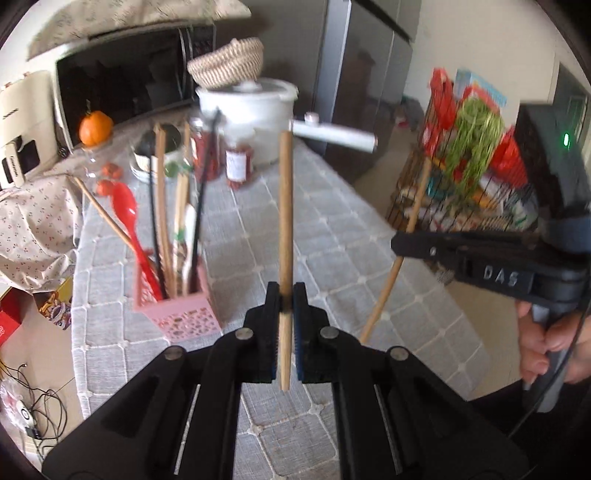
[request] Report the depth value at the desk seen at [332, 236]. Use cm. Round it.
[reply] 39 cm
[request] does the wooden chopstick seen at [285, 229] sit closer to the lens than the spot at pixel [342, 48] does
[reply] yes
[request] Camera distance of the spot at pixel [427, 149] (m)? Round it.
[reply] 0.48 m
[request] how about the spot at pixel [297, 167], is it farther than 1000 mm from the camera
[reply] no
